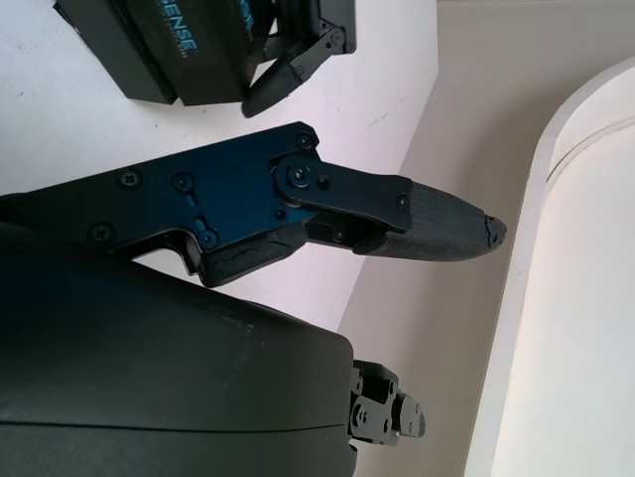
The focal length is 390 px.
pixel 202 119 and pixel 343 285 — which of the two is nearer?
pixel 202 119

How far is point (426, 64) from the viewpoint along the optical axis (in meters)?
0.81

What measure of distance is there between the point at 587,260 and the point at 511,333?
31.3cm

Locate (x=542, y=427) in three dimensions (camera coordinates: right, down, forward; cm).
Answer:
(40.5, 35.2, 72.3)

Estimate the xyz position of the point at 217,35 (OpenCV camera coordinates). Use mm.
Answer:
(-54, -102, 193)

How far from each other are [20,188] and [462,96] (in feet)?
3.77

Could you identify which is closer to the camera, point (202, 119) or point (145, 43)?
point (145, 43)

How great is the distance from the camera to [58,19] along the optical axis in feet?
0.65

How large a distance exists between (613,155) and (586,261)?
295 mm

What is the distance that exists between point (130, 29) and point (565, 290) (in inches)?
35.60

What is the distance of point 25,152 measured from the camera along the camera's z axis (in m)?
0.20

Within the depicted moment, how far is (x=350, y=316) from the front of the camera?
0.92 meters

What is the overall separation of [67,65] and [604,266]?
973mm

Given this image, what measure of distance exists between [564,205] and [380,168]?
0.52 meters

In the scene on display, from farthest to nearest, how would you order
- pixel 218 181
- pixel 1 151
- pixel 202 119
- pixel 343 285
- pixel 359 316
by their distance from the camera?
pixel 359 316, pixel 343 285, pixel 202 119, pixel 1 151, pixel 218 181

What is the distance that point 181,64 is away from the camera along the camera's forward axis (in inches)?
8.24

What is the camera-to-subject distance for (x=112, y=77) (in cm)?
22.7

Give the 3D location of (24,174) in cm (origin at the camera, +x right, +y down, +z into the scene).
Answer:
(-15.5, -3.3, 19.9)

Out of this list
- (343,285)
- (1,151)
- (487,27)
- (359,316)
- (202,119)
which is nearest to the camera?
(1,151)

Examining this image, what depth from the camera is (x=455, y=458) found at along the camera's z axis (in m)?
0.74

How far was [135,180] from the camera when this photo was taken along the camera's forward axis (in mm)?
76

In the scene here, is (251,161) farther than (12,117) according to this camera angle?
No

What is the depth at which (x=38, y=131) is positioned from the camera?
0.657ft
